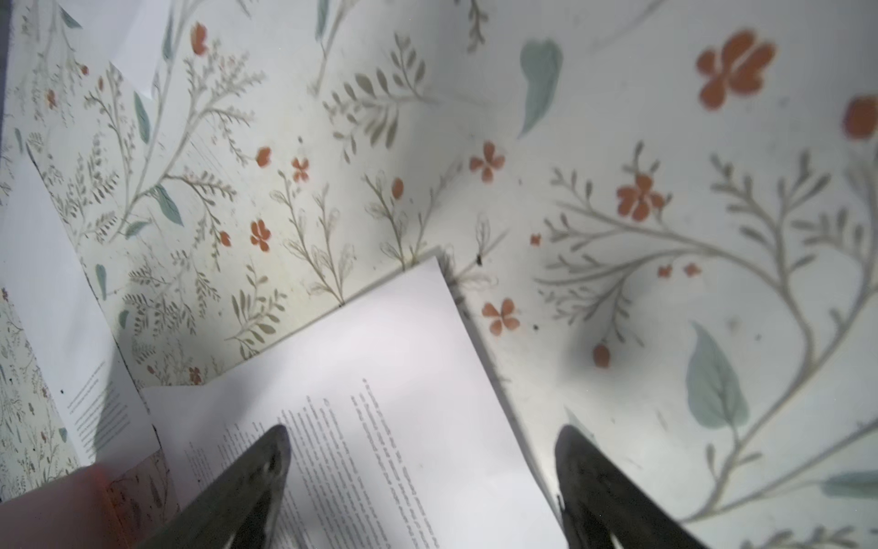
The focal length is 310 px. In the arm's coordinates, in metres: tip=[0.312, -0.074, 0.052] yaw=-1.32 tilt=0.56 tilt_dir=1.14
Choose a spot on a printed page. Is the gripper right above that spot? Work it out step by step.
Printed page: at (409, 471)
Spot straight below the gripper: (462, 381)
Offset right in the image ~ -0.027 m
Offset up in the image ~ -0.050 m
Image right, in the arm's axes = (cos(yaw), sin(yaw)) = (cos(-1.32), sin(-1.32)) = (0.248, -0.969)
Image up, in the arm's axes = (-sin(yaw), cos(yaw)) = (0.969, 0.248)
Move = offset right * image right + offset up * image up = -0.027 * (0.248, -0.969) + (-0.050) * (0.969, 0.248) = (-0.055, 0.014) m
Goal = tip + move = (0.312, -0.074) + (-0.055, 0.014) = (0.257, -0.060) m
Distance to move = sqrt((-0.055)**2 + 0.014**2) = 0.057 m
Lined up (within 0.02 m)? 0.057 >= 0.02, so no
